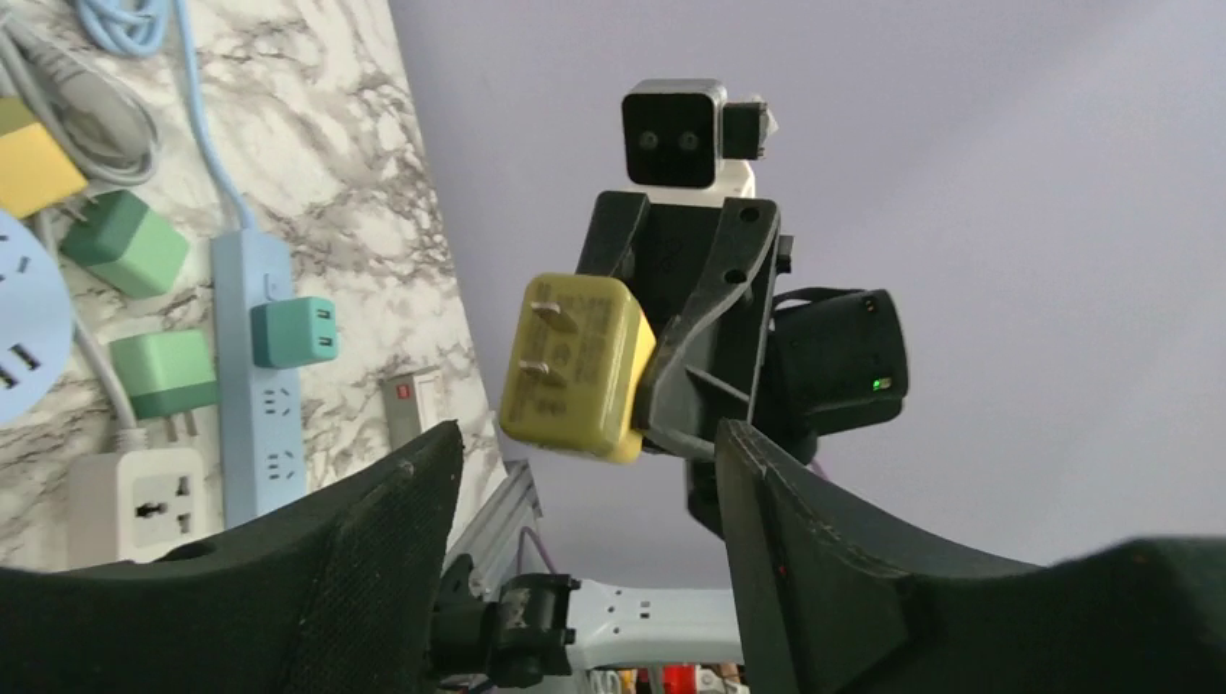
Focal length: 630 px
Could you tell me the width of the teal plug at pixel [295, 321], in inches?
2.0in
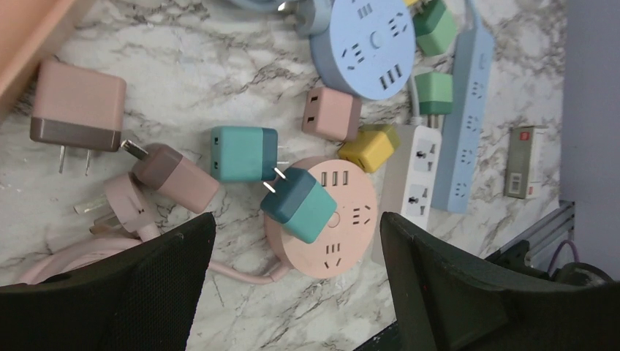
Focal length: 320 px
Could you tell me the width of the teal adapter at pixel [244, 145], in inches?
1.9in
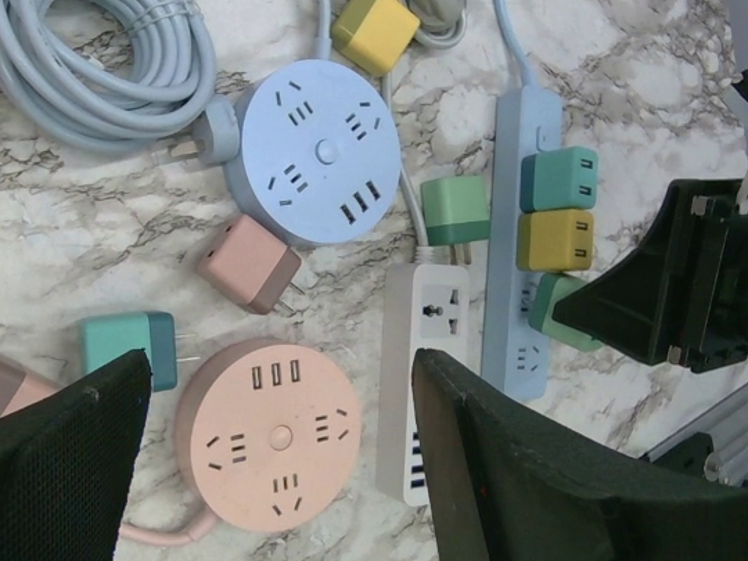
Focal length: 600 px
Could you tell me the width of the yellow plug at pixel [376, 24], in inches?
1.7in
